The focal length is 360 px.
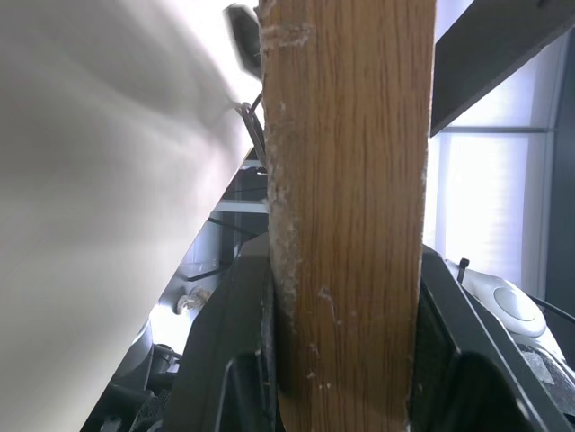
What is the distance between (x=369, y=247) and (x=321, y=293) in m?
0.012

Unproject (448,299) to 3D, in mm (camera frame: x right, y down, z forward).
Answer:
(29, 15, 63)

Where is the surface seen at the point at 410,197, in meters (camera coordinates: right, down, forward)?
(0.021, -0.003, 0.061)

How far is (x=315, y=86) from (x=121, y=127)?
10.4 cm

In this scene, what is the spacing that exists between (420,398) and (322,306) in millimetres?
24

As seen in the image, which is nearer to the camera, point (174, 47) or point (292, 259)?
point (292, 259)

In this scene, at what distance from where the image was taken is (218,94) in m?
0.235

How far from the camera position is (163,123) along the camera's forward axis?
0.546 feet

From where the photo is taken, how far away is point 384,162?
0.061m

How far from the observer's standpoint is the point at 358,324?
65mm

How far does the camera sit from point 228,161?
0.899 ft

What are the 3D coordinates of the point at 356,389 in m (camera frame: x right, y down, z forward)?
(0.013, 0.033, 0.067)

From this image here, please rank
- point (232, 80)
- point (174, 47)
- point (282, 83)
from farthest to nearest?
1. point (232, 80)
2. point (174, 47)
3. point (282, 83)

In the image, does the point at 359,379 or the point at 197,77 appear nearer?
the point at 359,379

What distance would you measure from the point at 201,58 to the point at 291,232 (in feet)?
0.569

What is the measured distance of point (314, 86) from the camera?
0.198 ft

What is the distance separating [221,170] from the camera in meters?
0.259

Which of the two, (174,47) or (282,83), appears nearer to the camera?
(282,83)

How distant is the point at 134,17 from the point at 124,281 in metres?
0.105

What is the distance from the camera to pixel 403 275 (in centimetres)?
6.2

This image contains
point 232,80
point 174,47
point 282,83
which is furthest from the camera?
point 232,80

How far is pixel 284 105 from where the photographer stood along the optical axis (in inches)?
2.41
